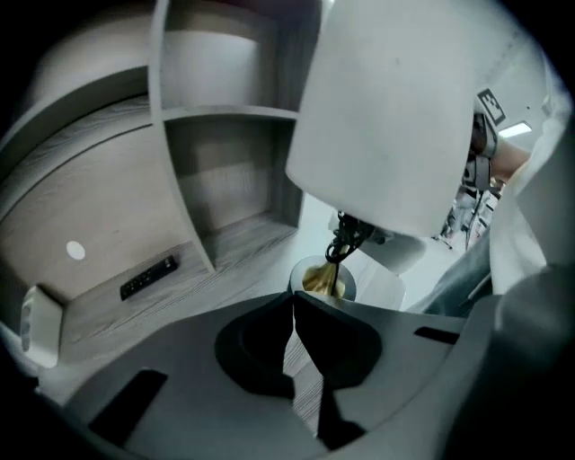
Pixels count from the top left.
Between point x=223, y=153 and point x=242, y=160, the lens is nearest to point x=223, y=153.
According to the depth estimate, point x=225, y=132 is 24 cm from the camera.
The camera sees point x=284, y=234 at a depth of 37 cm.
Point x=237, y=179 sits 33 cm from the camera.
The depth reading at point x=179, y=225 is 28 cm.
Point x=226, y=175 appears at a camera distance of 30 cm.
